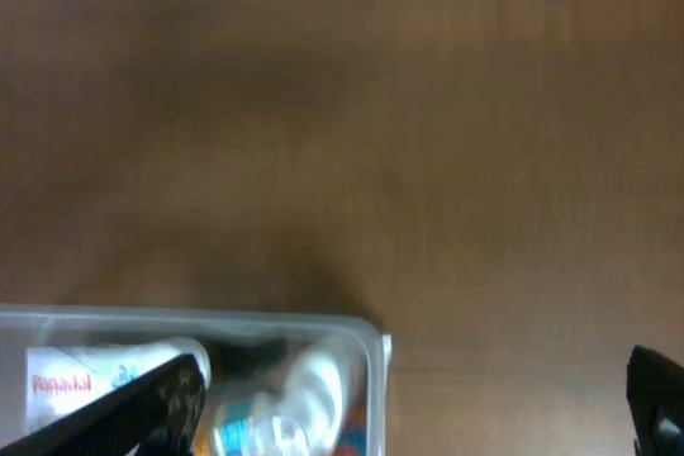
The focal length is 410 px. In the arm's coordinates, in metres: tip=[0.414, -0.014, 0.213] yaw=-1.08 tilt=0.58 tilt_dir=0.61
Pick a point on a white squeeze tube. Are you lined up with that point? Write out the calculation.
White squeeze tube: pixel (75, 374)
Going straight down, the gripper lands at: (422, 315)
Error right in the picture ≈ -0.249 m
Error up in the picture ≈ -0.043 m
Picture right, in the arm's axes = (cos(yaw), sin(yaw)) = (cos(-1.08), sin(-1.08)) = (0.471, -0.882)
Picture up, in the arm's axes = (-sin(yaw), cos(yaw)) = (0.882, 0.471)
Move = error right × picture right + error up × picture up = -0.249 × (0.471, -0.882) + (-0.043) × (0.882, 0.471) = (-0.155, 0.199) m
Goal = tip + move = (0.414, -0.014) + (-0.155, 0.199) = (0.259, 0.185) m
Distance to move = √((-0.155)² + 0.199²) = 0.252 m
Lined up (within 0.02 m)? 0.252 ≥ 0.02, so no
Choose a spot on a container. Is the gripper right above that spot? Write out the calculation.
Container: pixel (32, 324)
Going straight down, the gripper lands at: (422, 315)
Error right in the picture ≈ -0.328 m
Error up in the picture ≈ -0.013 m
Picture right, in the arm's axes = (cos(yaw), sin(yaw)) = (cos(-1.08), sin(-1.08)) = (0.471, -0.882)
Picture up, in the arm's axes = (-sin(yaw), cos(yaw)) = (0.882, 0.471)
Move = error right × picture right + error up × picture up = -0.328 × (0.471, -0.882) + (-0.013) × (0.882, 0.471) = (-0.166, 0.283) m
Goal = tip + move = (0.414, -0.014) + (-0.166, 0.283) = (0.248, 0.269) m
Distance to move = √((-0.166)² + 0.283²) = 0.328 m
Lined up (within 0.02 m)? 0.328 ≥ 0.02, so no
